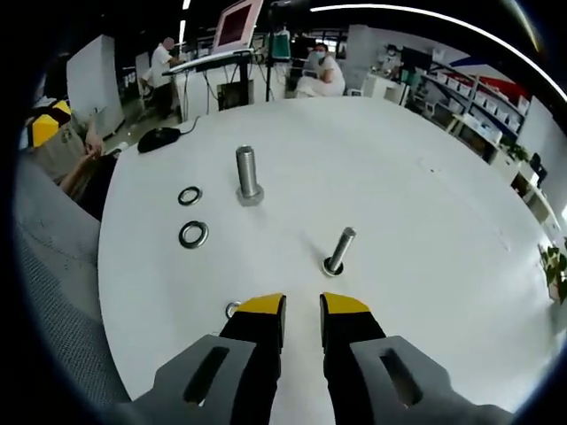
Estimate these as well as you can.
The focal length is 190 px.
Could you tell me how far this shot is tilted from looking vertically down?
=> around 41°
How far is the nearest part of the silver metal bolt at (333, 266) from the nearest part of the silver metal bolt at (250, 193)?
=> around 10.1 cm
